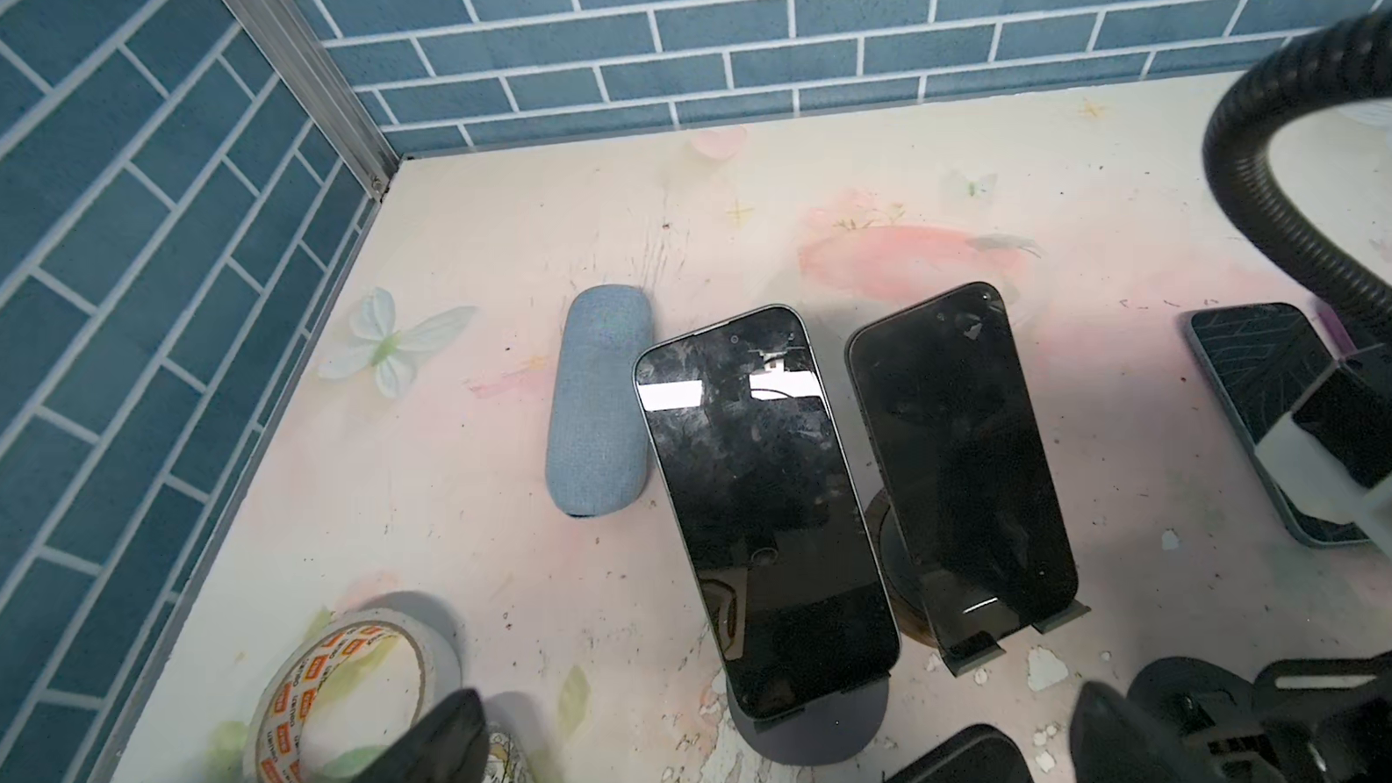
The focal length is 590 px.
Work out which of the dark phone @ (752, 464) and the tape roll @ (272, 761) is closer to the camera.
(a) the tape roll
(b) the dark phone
(b) the dark phone
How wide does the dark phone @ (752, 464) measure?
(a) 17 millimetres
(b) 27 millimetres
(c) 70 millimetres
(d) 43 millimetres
(c) 70 millimetres
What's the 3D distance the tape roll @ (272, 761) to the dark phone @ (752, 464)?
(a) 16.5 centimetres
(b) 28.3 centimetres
(b) 28.3 centimetres
